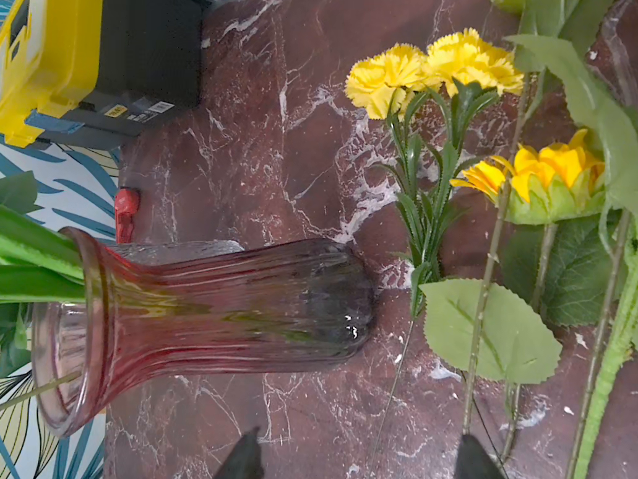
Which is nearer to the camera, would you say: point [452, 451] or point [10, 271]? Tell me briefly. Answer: The closer one is point [10, 271].
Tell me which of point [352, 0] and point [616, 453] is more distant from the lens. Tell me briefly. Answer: Point [352, 0] lies farther out.
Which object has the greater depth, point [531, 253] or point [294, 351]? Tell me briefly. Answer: I'd go with point [294, 351].
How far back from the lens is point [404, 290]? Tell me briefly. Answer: 13.2 in, roughly.
